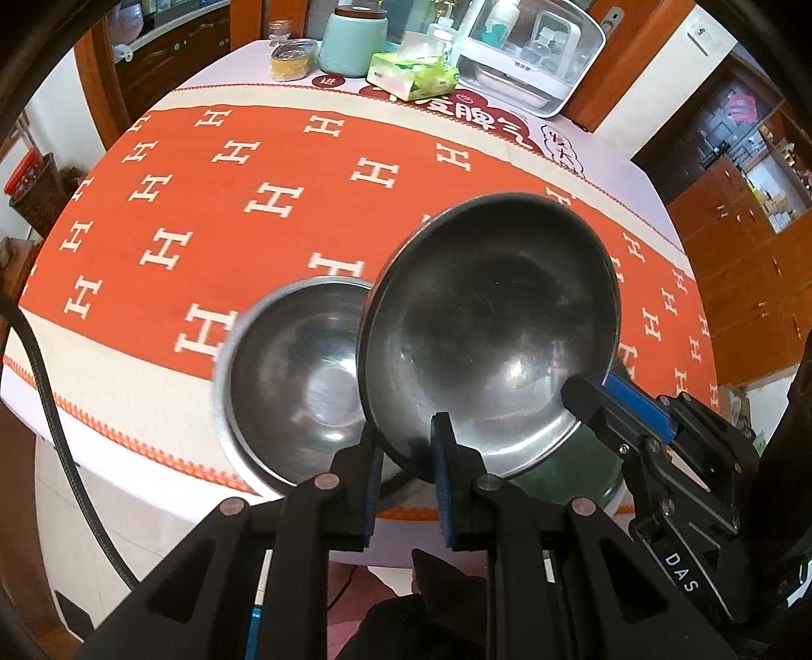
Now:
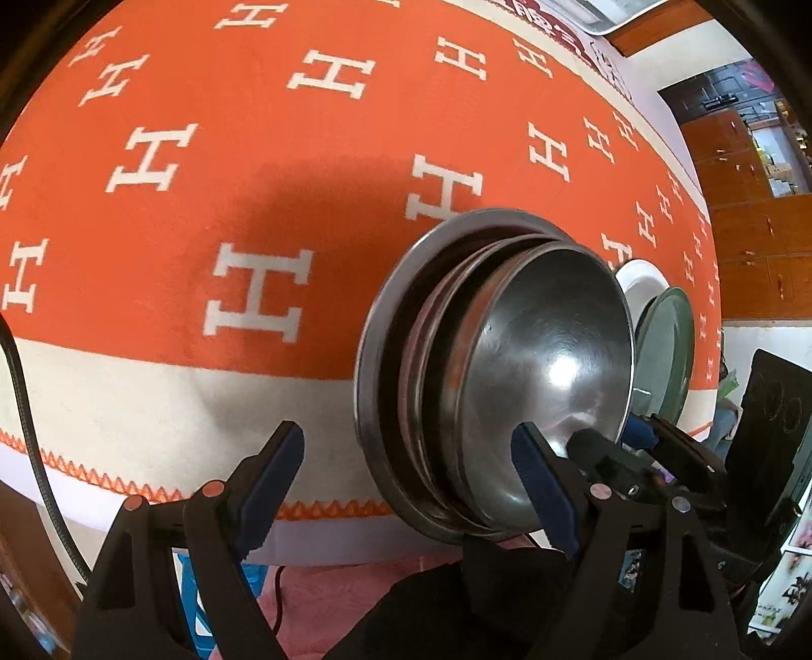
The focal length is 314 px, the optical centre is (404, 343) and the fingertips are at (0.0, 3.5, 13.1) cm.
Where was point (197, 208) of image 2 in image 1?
[185, 283]
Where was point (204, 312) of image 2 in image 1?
[177, 339]
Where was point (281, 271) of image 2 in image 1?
[219, 322]
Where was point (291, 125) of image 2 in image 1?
[242, 237]
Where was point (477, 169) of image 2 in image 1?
[361, 258]
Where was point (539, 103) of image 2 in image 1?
[443, 196]
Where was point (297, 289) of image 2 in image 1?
[225, 332]
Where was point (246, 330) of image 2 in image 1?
[196, 352]
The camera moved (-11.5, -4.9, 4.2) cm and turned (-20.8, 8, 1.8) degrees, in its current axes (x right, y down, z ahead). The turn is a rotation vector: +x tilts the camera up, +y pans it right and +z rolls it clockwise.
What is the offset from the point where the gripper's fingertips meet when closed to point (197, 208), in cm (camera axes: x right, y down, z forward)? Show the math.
Match in image 1: (185, 283)
Lens distortion: too large to triangulate
Depth by eye ≈ 11.1 cm
Right of the camera ≈ -9.5 cm
Down from the camera ≈ -6.2 cm
From the fingertips = (right, down, depth) - fingertips = (-9.5, -6.2, 11.1) - (0.0, 3.5, 13.1) = (-9.5, -9.7, -2.0) cm
Would the fingertips close on that exact spot? no
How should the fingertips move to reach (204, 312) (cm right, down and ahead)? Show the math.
Match in image 1: (177, 339)
Lens distortion: too large to triangulate
Depth by eye ≈ 11.6 cm
Right of the camera ≈ -8.7 cm
Down from the camera ≈ -1.3 cm
From the fingertips = (right, down, depth) - fingertips = (-8.7, -1.3, 11.6) - (0.0, 3.5, 13.1) = (-8.7, -4.8, -1.5) cm
Would the fingertips close on that exact spot? no
